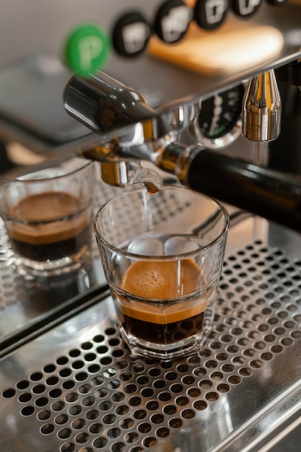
How far does the gauge dial near (220, 118) sit from the glass rim near (155, 256) in centimetres? -> 13.3
How far does the machine control button near (86, 49) sit from the clear glass cup near (163, 266) in centimetres? -> 19.3
What depth would a depth sensor at the camera report for the glass rim near (155, 256) in centimetres? -> 57.3
The clear glass cup near (163, 266), length end to end in centimetres? -> 9.9
